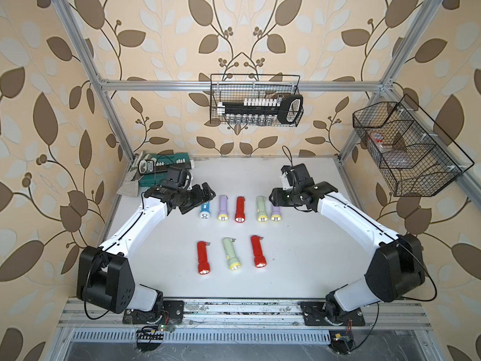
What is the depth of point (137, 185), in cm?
105.5
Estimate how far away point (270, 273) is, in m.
0.862
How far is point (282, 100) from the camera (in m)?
0.815
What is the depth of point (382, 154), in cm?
71.3
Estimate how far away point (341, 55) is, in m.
0.849
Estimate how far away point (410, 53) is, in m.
0.815
